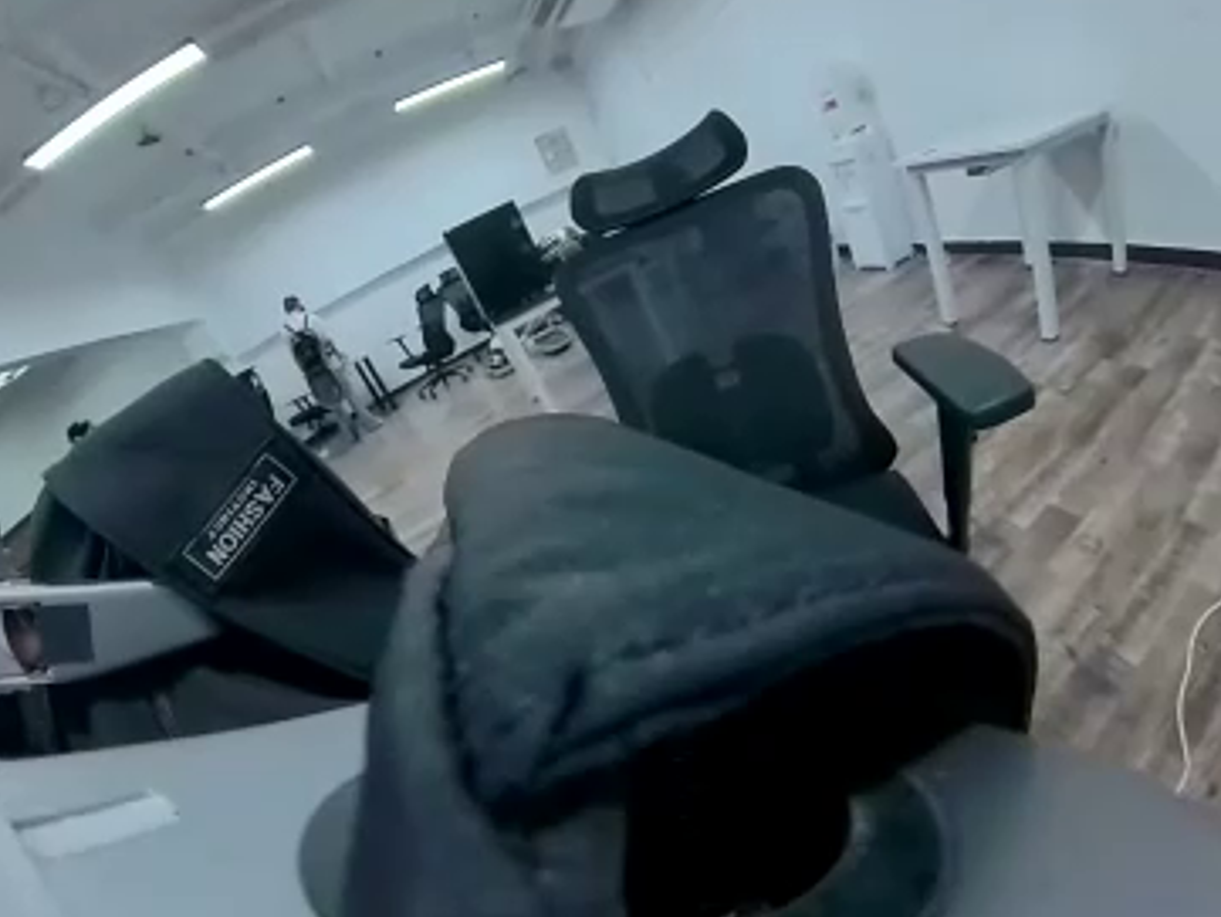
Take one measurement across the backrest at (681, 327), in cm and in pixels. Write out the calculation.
Actual span ~ 46.0 cm
Opposite edges: (590, 354), (834, 283)
Span in the image = sqrt((834 - 590)**2 + (354 - 283)**2) = 254 px
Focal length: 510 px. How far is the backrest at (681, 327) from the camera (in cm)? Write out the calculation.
Distance = focal length * actual span / span in the image = 510 * 46.0 / 254 = 92.4 cm
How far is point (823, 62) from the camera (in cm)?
292.0
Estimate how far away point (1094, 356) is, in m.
1.44
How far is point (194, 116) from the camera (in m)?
3.33
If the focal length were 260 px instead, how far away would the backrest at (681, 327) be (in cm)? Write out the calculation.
Distance = focal length * actual span / span in the image = 260 * 46.0 / 254 = 47.1 cm
